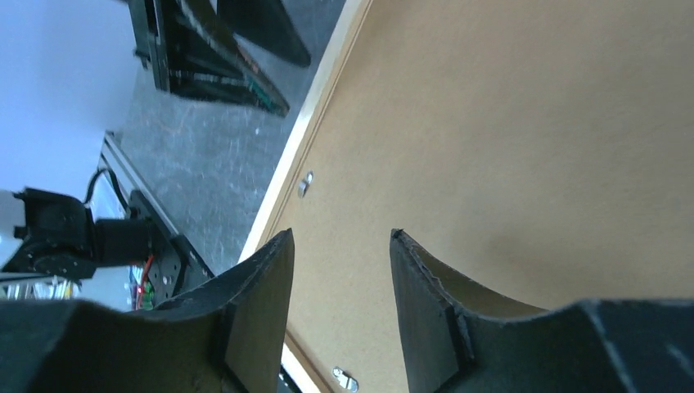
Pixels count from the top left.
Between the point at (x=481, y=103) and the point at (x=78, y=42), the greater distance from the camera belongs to the point at (x=78, y=42).
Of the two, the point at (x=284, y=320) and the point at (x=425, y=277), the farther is the point at (x=284, y=320).
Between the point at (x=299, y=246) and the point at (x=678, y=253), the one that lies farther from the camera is the point at (x=299, y=246).
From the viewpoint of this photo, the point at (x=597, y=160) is 6.3 inches away.
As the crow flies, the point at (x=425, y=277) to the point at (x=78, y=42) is 28.4 inches.
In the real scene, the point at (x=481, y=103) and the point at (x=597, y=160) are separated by 2.5 inches, point to point.
